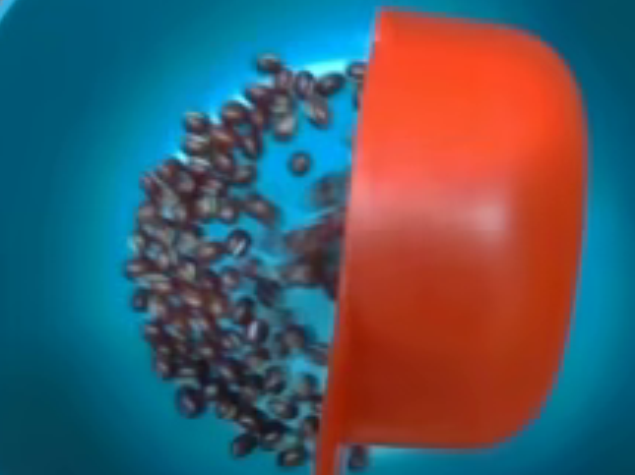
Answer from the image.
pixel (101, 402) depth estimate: 0.229 metres
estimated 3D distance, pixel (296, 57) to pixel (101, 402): 0.102 metres
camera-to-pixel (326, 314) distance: 0.253 metres
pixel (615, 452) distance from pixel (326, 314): 0.084 metres
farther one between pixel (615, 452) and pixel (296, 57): pixel (296, 57)
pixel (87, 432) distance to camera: 0.221 metres
